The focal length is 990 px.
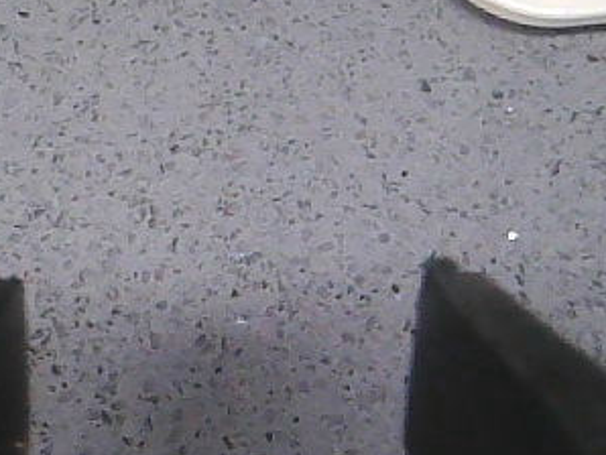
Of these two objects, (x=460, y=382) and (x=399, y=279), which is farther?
(x=399, y=279)

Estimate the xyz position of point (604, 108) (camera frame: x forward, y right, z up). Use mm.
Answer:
(284, 83, 33)

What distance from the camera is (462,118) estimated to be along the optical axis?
0.277 metres

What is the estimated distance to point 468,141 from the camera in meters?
0.275

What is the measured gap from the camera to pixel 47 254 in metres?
0.249

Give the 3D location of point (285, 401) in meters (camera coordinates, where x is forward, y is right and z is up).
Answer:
(0.244, -0.004, -0.041)

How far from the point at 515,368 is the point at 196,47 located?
198 mm

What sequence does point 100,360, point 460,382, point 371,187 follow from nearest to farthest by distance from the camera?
point 460,382, point 100,360, point 371,187

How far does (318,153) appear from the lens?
268mm

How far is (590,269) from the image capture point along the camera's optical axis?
0.266 m

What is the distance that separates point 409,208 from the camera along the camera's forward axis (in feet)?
0.873

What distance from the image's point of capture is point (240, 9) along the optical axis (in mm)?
281

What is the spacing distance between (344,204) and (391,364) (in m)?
0.043

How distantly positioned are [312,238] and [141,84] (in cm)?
6.3

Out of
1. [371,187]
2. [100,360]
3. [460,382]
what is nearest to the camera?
[460,382]

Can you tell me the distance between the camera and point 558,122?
0.920 feet

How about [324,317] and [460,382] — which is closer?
[460,382]

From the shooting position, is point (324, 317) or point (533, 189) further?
point (533, 189)

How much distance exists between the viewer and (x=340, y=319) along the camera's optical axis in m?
0.253

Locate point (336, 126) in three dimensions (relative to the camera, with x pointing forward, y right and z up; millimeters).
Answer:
(272, 9, 27)

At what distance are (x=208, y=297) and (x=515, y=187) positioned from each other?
8.7 centimetres

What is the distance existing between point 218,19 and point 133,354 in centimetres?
9.8
